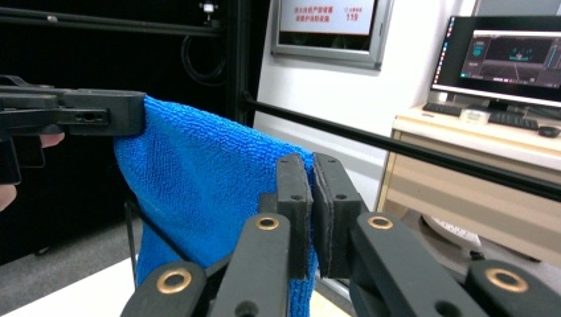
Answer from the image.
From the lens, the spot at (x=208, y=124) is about 153 millimeters away.
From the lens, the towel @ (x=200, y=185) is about 166 millimeters away.
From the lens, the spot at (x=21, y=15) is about 839 millimeters away.
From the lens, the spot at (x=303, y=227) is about 77 millimeters away.
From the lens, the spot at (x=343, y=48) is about 1299 millimeters away.
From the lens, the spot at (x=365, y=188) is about 1421 millimeters away.
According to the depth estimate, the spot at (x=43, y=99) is 152 millimeters from the camera.
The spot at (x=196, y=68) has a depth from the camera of 1403 millimeters.
